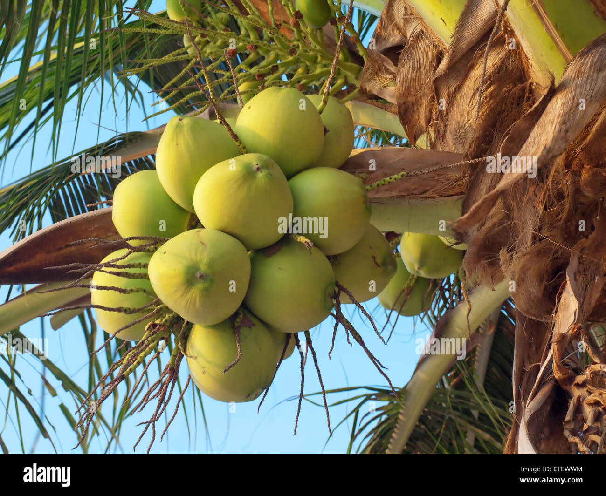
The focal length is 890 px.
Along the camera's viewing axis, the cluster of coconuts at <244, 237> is 1.7 m out.
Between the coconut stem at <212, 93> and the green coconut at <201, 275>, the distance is 0.4 m.
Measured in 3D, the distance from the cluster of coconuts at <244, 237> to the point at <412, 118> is 0.7 m.
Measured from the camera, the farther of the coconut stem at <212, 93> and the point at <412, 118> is the point at <412, 118>.
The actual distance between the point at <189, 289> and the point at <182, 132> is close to 0.3 m.
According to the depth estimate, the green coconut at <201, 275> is 1.6 m from the camera.
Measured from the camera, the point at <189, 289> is 1.6 m away.
